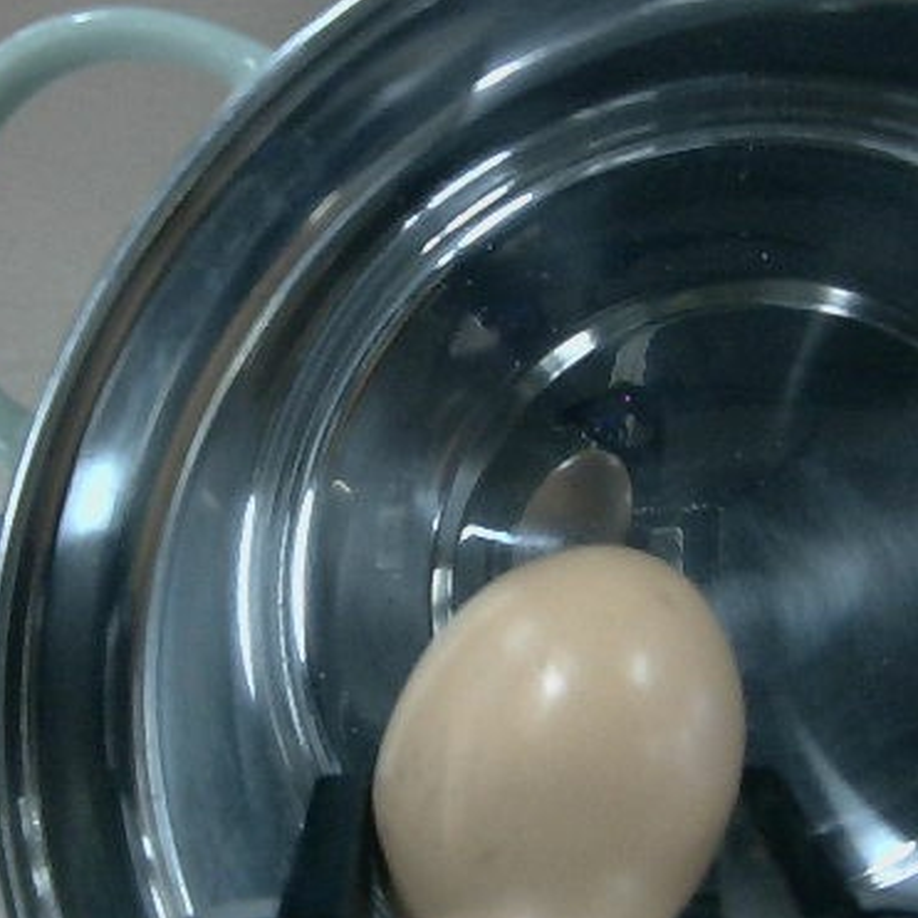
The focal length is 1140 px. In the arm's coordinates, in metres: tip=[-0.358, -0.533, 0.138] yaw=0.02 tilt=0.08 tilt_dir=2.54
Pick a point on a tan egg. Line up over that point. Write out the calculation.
Tan egg: at (557, 778)
Spot straight below the gripper: (543, 842)
Gap right in the image: about 0.001 m
Gap up in the image: about 0.015 m
Image right, in the arm's axes = (cos(yaw), sin(yaw)) = (cos(0.02), sin(0.02)) = (1.000, 0.020)
Image up, in the arm's axes = (-sin(yaw), cos(yaw)) = (-0.020, 1.000)
Move = gap right * image right + gap up * image up = 0.001 * (1.000, 0.020) + 0.015 * (-0.020, 1.000) = (0.001, 0.015) m
Target = tip + move = (-0.358, -0.533) + (0.001, 0.015) = (-0.357, -0.518) m
Distance to move = sqrt(0.001^2 + 0.015^2) = 0.015 m
Lined up already (within 0.02 m)? 0.015 < 0.02, so yes
